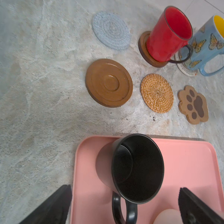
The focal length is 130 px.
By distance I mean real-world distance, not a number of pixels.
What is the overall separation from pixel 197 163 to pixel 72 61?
15.48 inches

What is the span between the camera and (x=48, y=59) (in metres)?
0.273

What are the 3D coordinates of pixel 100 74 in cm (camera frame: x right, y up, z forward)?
(-2.5, 7.6, 28.9)

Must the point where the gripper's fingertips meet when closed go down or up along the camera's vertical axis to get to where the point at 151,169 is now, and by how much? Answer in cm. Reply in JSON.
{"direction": "down", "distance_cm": 3.1}

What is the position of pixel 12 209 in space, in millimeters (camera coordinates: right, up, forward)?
(-142, -131, 191)

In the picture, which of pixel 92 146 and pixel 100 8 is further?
pixel 100 8

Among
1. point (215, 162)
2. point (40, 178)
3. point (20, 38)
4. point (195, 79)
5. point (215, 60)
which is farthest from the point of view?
point (215, 60)

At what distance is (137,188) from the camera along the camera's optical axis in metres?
0.191

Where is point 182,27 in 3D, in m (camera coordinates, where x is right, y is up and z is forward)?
(0.188, 0.210, 0.325)

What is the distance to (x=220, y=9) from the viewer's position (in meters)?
0.463

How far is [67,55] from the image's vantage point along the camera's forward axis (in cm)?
28.9

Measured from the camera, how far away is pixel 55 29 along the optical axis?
0.298 metres

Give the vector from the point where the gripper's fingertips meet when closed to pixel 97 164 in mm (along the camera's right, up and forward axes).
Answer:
(-33, -31, 132)

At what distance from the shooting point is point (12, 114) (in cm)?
22.7

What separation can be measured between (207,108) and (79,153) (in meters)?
0.421

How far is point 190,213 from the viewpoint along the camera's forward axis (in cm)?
6.6

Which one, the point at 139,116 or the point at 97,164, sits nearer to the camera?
the point at 97,164

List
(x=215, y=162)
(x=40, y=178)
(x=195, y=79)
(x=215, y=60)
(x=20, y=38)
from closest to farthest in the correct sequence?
(x=40, y=178)
(x=20, y=38)
(x=215, y=162)
(x=195, y=79)
(x=215, y=60)

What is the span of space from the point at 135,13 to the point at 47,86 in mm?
347

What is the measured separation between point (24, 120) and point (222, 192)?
1.594ft

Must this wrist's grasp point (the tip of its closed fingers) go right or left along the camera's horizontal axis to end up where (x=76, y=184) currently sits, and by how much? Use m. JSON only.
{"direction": "left", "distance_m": 0.070}

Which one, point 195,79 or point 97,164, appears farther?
point 195,79

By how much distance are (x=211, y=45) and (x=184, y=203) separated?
1.285 feet

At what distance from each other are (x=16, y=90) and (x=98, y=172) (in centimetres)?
19.6

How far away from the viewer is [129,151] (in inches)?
9.94

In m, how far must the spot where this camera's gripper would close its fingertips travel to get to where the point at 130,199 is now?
0.077

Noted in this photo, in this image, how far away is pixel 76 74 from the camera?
283 millimetres
